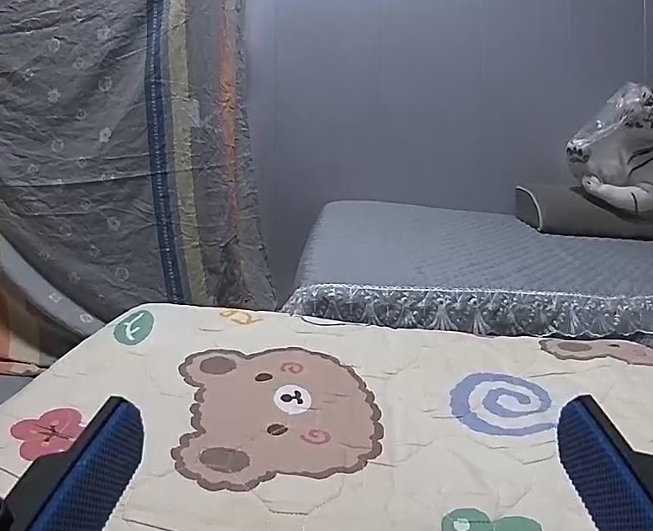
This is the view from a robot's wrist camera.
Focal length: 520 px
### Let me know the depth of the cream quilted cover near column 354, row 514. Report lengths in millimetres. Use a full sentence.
From where the picture was taken, the cream quilted cover near column 354, row 514 is about 339 millimetres away.

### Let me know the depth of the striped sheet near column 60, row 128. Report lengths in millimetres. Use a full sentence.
From where the picture was taken, the striped sheet near column 60, row 128 is about 1443 millimetres away.

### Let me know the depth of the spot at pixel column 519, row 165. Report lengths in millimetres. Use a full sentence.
From where the picture was taken, the spot at pixel column 519, row 165 is about 1979 millimetres away.

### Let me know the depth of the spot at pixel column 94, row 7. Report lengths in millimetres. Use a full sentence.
From where the picture was taken, the spot at pixel column 94, row 7 is about 1338 millimetres away.

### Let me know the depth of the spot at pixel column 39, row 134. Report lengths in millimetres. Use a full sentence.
From where the picture was taken, the spot at pixel column 39, row 134 is about 1446 millimetres away.

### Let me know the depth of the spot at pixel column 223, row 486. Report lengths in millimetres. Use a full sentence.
From where the picture was taken, the spot at pixel column 223, row 486 is about 364 millimetres away.

